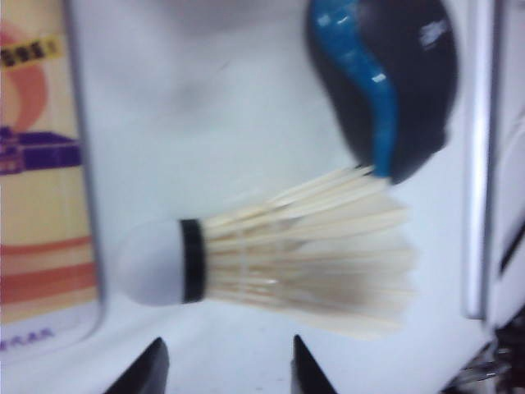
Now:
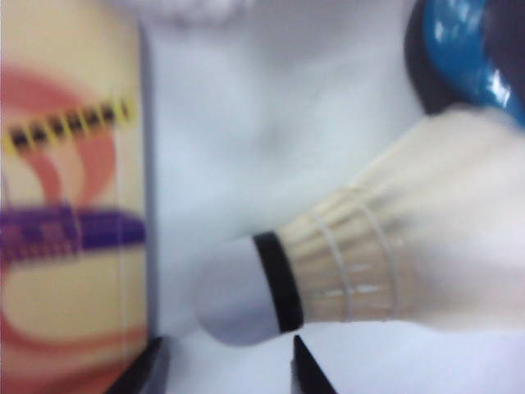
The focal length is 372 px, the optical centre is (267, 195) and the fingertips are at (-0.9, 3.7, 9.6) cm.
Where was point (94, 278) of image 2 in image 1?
[36, 195]
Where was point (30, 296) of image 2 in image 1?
out of view
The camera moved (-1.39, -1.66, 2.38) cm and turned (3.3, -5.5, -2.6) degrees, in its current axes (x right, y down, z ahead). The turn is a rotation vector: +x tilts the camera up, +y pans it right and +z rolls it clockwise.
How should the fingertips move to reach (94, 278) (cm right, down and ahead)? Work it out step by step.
In image 1: (36, 195)
Lens distortion: small
Corrected for the turn = (36, 195) rotated by (-3.3, 5.5, 2.6) degrees = (82, 207)
Shift in y = 207 - 278 = -71 px
Pixels from centre = 207 - 195 = 12 px
Depth = (focal length * move down - pixels from centre * move ahead) / shift = (372 * (-1.66) - 12 * 2.38) / (-71) = (-617.52 - 28.56) / (-71) = -646.08 / (-71) = 9.1 cm
Right of the camera = (x - centre x) * depth / focal length = (94 - 267) * 9.1 / 372 = -4.2 cm
Down from the camera = (y - centre y) * depth / focal length = (278 - 195) * 9.1 / 372 = 2.0 cm
From the fingertips = (right, down, depth) - fingertips = (-4.2, 2.0, 9.1) - (-0.9, 3.7, 9.6) = (-3.3, -1.7, -0.5) cm
Would the fingertips close on that exact spot? maybe
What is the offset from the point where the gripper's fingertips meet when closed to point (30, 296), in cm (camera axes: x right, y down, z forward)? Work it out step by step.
In image 1: out of view, so can't triangulate
Depth ~ 8.3 cm
Right of the camera = (x - centre x) * depth / focal length = (30 - 267) * 8.3 / 372 = -5.3 cm
Down from the camera = (y - centre y) * depth / focal length = (296 - 195) * 8.3 / 372 = 2.3 cm
From the fingertips = (right, down, depth) - fingertips = (-5.3, 2.3, 8.3) - (-0.9, 3.7, 9.6) = (-4.4, -1.4, -1.3) cm
Would the fingertips close on that exact spot? no
